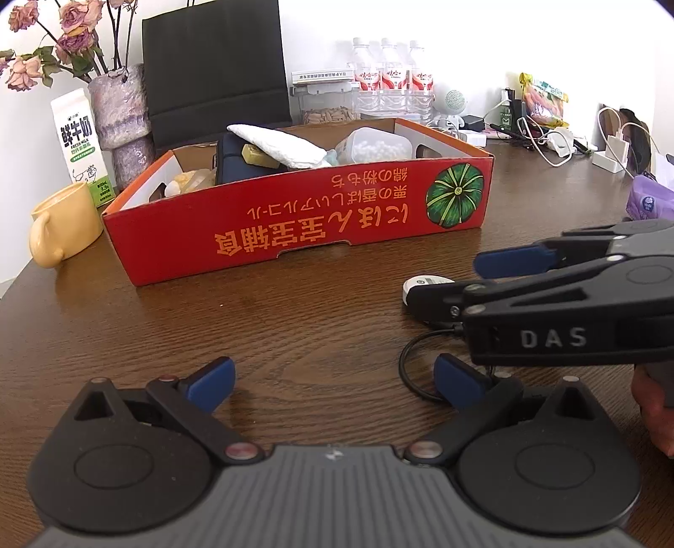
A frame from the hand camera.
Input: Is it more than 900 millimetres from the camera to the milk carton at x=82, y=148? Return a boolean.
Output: false
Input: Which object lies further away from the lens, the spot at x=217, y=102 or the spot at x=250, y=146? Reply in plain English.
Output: Between the spot at x=250, y=146 and the spot at x=217, y=102, the one that lies farther from the camera is the spot at x=217, y=102.
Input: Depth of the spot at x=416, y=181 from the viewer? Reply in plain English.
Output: The range from the camera to the spot at x=416, y=181 is 232 millimetres.
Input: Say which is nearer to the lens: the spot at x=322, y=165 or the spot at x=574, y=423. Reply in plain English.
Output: Out of the spot at x=322, y=165 and the spot at x=574, y=423, closest to the camera is the spot at x=574, y=423.
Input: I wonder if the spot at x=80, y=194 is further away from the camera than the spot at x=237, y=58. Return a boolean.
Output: false
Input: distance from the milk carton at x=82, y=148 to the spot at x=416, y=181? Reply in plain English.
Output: The milk carton at x=82, y=148 and the spot at x=416, y=181 sit about 551 millimetres from each other.
